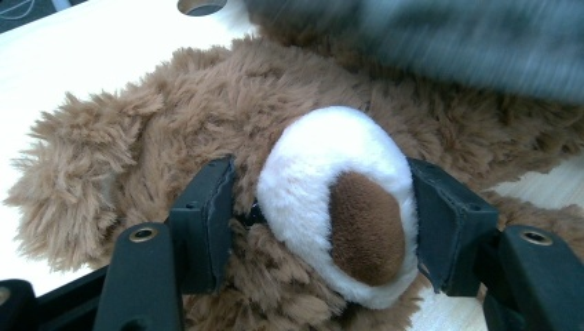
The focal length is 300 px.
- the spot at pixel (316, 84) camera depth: 9 cm
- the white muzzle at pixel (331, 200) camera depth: 7 cm
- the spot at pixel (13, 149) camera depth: 21 cm
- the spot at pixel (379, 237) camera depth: 6 cm
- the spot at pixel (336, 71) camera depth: 10 cm
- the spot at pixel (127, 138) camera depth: 8 cm
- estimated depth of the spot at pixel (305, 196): 7 cm
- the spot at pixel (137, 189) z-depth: 8 cm
